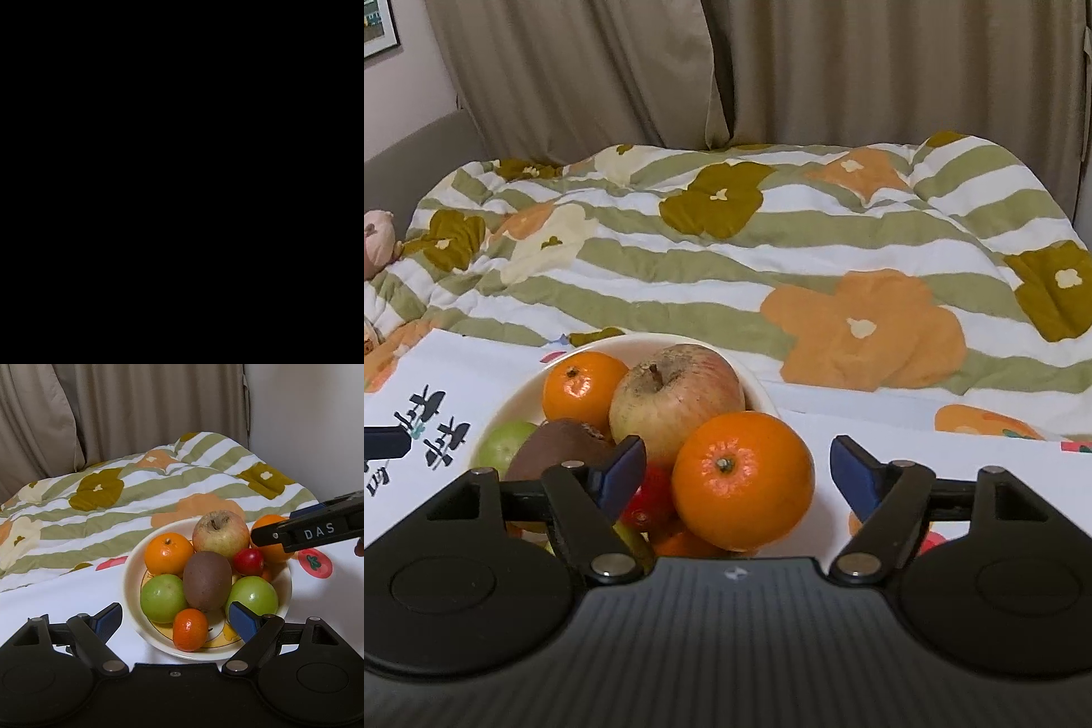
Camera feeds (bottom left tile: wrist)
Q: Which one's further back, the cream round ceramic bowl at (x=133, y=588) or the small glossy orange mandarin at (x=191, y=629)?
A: The cream round ceramic bowl.
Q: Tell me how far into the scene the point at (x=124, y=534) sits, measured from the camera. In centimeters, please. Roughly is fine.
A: 61 centimeters.
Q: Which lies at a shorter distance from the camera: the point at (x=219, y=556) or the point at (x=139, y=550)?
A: The point at (x=219, y=556).
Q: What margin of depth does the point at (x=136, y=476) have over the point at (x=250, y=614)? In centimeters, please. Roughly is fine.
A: 65 centimeters.
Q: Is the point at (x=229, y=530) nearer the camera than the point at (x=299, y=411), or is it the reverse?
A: The point at (x=229, y=530).
